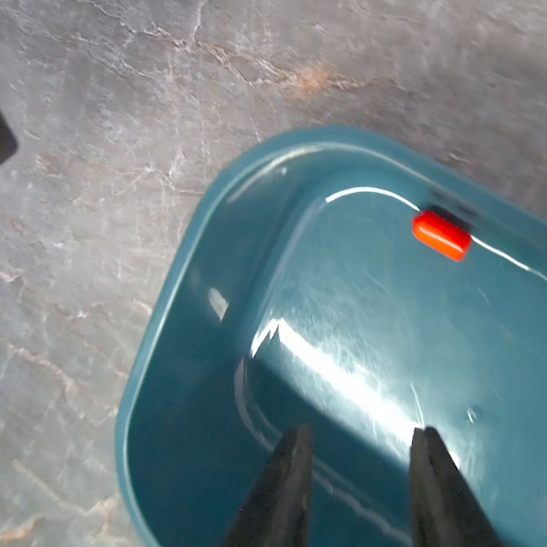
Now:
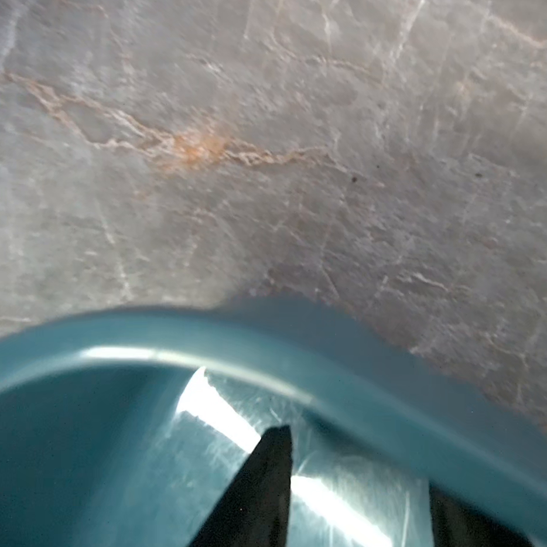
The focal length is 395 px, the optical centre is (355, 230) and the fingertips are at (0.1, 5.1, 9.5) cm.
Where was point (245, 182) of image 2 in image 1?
[340, 100]
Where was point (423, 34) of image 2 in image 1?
out of view
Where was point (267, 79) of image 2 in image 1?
[353, 32]
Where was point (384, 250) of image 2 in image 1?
[429, 140]
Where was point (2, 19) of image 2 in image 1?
[192, 8]
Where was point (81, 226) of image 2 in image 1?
[243, 134]
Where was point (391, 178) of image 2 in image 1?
[434, 92]
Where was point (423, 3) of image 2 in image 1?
out of view
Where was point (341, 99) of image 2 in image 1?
[400, 41]
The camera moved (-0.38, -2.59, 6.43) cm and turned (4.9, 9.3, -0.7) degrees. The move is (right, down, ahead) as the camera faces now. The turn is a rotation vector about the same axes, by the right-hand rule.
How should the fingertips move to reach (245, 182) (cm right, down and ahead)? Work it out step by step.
In image 1: (340, 100)
Lens distortion: small, but non-square pixels can throw off triangulation
Depth ~ 10.8 cm
Right of the camera = (x - centre x) * depth / focal length = (245 - 355) * 10.8 / 395 = -3.0 cm
Down from the camera = (y - centre y) * depth / focal length = (182 - 230) * 10.8 / 395 = -1.3 cm
Offset = (right, down, depth) - fingertips = (-3.0, -1.3, 10.8) - (0.1, 5.1, 9.5) = (-3.1, -6.4, 1.3) cm
Between the fingers? no
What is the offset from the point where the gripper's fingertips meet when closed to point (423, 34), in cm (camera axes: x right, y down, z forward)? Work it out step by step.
In image 1: out of view, so can't triangulate
Depth ~ 10.4 cm
Right of the camera ~ 1.8 cm
Down from the camera ~ -4.8 cm
Offset = (right, down, depth) - fingertips = (1.8, -4.8, 10.4) - (0.1, 5.1, 9.5) = (1.7, -9.9, 0.9) cm
Between the fingers? no
